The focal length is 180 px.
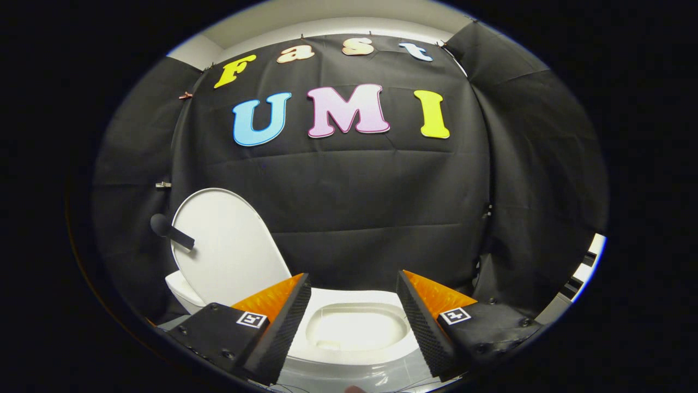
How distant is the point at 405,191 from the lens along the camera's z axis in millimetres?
756

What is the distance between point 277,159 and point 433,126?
74.2 cm

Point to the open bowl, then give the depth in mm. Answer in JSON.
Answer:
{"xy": [356, 329], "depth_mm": 454}

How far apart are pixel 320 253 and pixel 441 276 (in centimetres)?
67.6

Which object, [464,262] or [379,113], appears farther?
[464,262]

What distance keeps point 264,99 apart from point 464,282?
164.8 centimetres

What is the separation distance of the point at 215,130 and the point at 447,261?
4.867ft

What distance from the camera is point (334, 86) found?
0.679m

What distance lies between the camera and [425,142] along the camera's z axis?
730 mm

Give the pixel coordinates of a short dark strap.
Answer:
(173, 232)

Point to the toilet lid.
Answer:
(226, 246)

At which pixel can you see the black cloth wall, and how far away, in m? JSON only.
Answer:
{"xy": [349, 218], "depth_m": 0.759}

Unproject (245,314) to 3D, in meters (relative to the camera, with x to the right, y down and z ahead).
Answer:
(-0.061, 0.072, 0.067)

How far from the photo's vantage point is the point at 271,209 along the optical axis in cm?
73.4

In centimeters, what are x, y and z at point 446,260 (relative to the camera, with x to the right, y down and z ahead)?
(49.1, 34.2, 81.5)

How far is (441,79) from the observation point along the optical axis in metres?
0.674

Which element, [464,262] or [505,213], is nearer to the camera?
[505,213]

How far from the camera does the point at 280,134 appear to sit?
70.1cm

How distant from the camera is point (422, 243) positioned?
791 mm

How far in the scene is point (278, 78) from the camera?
0.655 m
